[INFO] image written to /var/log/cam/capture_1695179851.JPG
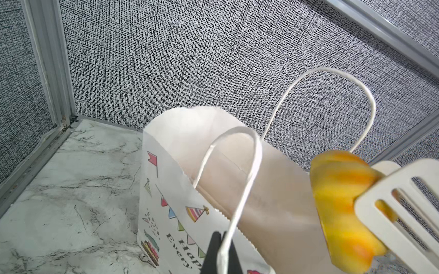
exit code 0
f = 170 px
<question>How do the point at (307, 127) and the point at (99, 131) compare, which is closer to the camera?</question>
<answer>Looks like the point at (99, 131).</answer>
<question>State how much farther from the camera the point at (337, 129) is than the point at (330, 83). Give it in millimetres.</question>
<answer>Estimated 114 millimeters.</answer>
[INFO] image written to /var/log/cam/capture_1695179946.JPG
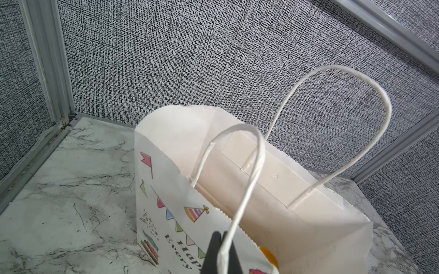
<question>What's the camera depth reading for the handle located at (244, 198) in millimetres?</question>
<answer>Roughly 102 millimeters from the viewpoint.</answer>
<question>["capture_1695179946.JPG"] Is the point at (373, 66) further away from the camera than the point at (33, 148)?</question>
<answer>Yes</answer>
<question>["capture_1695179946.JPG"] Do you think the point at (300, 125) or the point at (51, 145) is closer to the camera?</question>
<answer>The point at (51, 145) sits closer.</answer>
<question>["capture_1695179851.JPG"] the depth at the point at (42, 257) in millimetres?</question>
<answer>Somewhere near 246 millimeters.</answer>
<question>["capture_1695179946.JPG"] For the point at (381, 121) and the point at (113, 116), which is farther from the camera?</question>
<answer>The point at (381, 121) sits farther back.</answer>
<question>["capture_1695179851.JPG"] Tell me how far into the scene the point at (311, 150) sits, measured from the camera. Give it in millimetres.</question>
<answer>The camera is 690 millimeters from the point at (311, 150).</answer>
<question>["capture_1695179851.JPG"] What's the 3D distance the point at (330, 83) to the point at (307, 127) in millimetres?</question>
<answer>It's about 148 millimeters.</answer>
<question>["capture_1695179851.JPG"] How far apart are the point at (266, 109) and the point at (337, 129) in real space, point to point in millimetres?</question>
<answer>About 313 millimeters, straight-line.</answer>
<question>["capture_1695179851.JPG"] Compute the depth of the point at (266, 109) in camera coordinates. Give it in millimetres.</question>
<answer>About 548 millimeters from the camera.</answer>
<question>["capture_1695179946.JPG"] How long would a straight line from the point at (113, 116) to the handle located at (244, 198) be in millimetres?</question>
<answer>roughly 518 millimeters</answer>
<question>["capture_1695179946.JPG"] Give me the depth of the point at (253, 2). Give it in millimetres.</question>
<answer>Approximately 383 millimeters.</answer>
